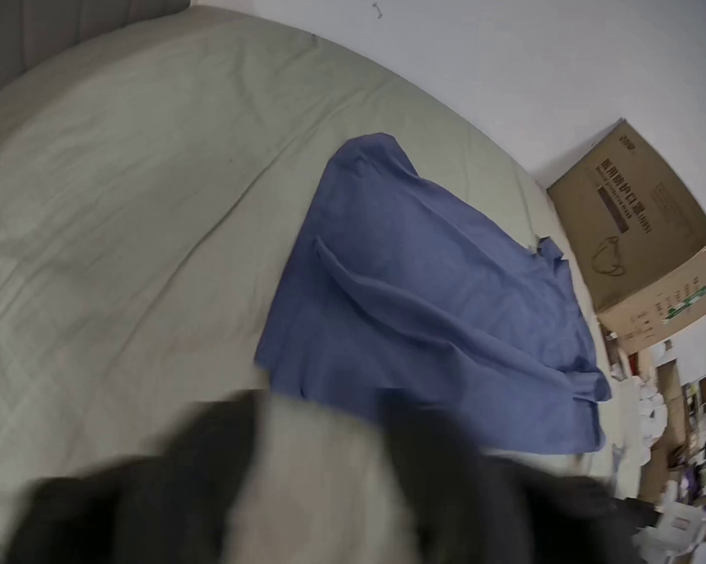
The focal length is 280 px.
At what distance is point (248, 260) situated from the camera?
23.2cm

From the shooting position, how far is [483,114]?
32.06 inches

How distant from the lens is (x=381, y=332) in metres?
0.262

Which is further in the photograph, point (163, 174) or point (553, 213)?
point (553, 213)

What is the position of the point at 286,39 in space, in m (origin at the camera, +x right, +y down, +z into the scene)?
(-0.162, -0.667, 0.568)

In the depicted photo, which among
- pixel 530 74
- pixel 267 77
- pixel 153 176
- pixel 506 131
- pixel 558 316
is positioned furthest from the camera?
pixel 506 131

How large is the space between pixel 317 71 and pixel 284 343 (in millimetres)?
592

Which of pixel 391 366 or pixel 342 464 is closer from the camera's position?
pixel 342 464

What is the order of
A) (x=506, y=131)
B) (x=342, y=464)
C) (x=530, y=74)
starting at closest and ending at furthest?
(x=342, y=464), (x=530, y=74), (x=506, y=131)

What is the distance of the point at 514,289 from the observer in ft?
1.391

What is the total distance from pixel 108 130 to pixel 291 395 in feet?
1.177

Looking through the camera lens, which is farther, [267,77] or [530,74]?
[530,74]

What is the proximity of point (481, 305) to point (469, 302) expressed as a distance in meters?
0.027

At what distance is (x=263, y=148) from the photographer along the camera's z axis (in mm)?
306

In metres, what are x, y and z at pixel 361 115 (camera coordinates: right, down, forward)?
(0.023, -0.308, 0.467)

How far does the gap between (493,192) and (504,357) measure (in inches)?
16.14

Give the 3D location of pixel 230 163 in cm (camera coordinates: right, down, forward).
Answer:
(-13.2, -13.1, 27.3)

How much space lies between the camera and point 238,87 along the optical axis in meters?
0.353

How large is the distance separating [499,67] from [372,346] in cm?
97.1

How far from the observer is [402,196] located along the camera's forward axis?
1.272 ft

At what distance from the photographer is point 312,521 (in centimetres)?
15.7

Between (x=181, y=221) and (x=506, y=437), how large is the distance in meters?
0.421

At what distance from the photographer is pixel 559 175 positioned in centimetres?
92.3
